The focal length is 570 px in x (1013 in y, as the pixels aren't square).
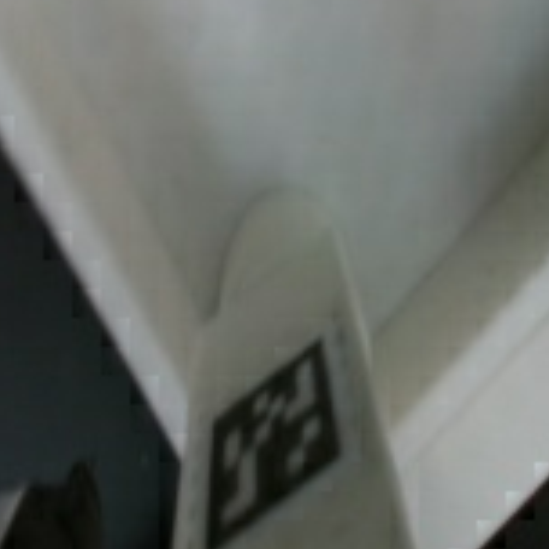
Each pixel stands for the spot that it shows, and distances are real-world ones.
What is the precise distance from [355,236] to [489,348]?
1.45 inches

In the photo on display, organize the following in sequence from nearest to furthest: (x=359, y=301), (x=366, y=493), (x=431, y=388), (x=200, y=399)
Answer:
1. (x=366, y=493)
2. (x=200, y=399)
3. (x=431, y=388)
4. (x=359, y=301)

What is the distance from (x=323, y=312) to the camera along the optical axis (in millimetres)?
101

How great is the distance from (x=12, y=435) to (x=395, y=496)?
11.9 centimetres

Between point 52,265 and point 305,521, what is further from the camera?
point 52,265

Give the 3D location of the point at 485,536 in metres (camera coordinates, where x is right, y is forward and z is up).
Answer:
(0.050, 0.134, -0.035)

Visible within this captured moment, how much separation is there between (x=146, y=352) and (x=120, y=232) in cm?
1.6

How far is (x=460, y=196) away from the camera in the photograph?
5.62 inches

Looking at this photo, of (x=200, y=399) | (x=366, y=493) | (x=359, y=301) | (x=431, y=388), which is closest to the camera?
(x=366, y=493)

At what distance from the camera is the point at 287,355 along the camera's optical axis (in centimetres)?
9.8

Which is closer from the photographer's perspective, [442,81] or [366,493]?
[366,493]

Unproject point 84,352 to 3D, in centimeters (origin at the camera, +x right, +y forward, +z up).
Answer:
(-4.8, 15.0, -1.1)

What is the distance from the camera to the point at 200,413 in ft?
0.33

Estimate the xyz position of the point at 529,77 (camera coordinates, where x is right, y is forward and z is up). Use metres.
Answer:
(0.063, 0.136, 0.027)

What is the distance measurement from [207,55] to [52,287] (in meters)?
0.05

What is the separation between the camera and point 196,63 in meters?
0.13

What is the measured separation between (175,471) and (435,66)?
0.299ft

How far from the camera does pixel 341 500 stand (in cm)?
7.3

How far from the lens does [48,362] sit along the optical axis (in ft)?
0.49

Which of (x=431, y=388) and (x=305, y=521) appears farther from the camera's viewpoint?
(x=431, y=388)

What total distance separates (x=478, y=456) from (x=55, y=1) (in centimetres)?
11.1

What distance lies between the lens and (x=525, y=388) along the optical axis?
4.95 inches

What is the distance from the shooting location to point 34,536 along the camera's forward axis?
0.08m
